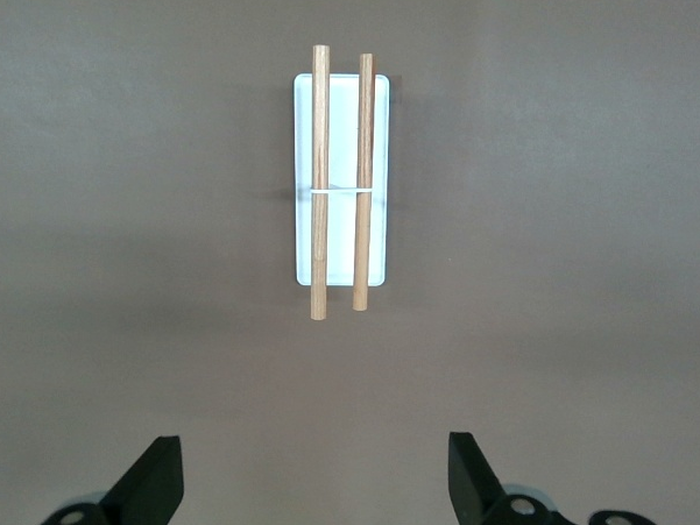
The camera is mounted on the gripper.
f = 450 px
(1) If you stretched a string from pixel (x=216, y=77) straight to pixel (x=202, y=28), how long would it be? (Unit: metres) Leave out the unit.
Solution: 0.052
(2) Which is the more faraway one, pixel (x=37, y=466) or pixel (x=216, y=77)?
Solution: pixel (x=37, y=466)
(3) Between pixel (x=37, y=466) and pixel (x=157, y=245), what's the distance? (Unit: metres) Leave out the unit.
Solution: 0.349
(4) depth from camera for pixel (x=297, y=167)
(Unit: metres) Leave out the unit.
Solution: 0.521
